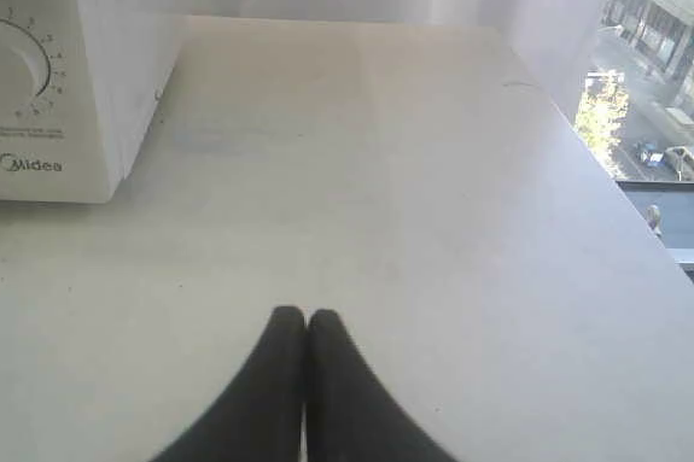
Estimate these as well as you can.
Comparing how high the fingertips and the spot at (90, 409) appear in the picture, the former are higher.
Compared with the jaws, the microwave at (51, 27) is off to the left.
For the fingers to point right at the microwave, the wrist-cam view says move up.
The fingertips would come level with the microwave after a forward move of 216 mm.
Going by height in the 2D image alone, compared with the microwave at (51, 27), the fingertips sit lower.
